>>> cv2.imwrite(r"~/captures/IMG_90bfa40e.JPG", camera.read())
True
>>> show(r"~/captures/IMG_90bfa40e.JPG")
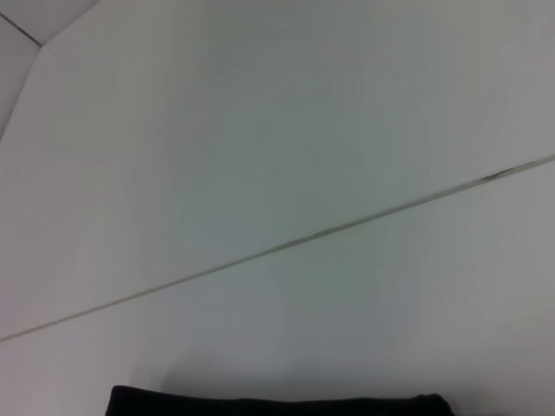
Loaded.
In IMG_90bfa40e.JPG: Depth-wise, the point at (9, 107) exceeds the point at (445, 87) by 539mm.
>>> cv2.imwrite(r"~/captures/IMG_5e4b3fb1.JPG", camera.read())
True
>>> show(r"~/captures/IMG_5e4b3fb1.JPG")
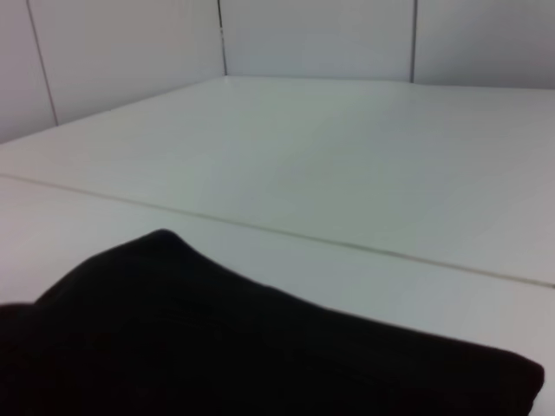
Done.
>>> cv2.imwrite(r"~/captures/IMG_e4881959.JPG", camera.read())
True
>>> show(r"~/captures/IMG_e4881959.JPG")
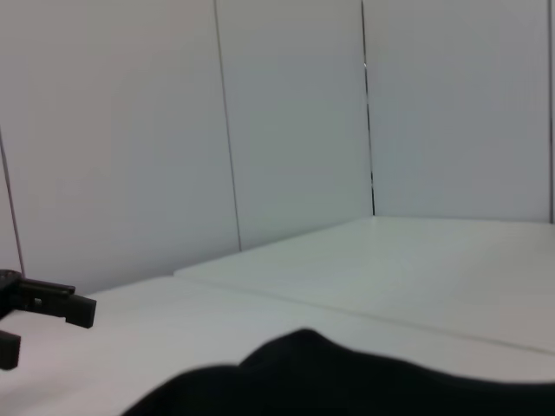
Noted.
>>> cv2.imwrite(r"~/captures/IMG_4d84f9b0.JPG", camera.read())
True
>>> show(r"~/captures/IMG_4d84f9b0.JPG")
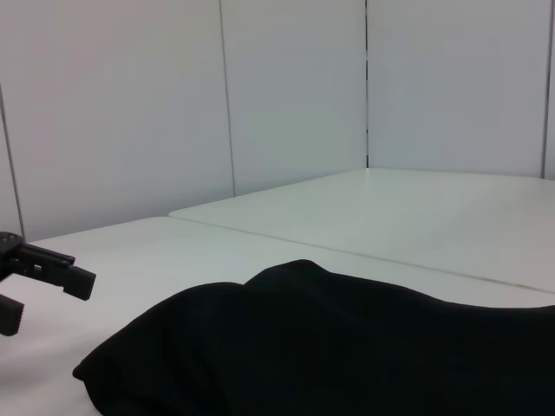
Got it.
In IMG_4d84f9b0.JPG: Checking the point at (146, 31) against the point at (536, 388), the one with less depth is the point at (536, 388).
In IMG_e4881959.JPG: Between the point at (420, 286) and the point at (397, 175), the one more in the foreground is the point at (420, 286).
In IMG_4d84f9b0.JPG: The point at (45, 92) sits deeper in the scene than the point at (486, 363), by 464mm.
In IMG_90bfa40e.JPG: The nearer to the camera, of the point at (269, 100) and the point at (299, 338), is the point at (299, 338).
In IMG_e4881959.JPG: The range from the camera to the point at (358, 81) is 1215mm.
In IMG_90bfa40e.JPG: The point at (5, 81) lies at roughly 886mm from the camera.
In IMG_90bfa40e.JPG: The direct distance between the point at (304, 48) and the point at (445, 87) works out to 159mm.
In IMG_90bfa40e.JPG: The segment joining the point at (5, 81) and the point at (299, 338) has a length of 797mm.
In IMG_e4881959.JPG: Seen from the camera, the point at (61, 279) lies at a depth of 818mm.
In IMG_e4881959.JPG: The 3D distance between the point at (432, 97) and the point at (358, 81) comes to 186mm.
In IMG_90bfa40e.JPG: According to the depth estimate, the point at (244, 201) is 408mm from the camera.
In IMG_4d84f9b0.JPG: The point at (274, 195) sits 1004mm from the camera.
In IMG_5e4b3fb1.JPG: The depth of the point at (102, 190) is 535mm.
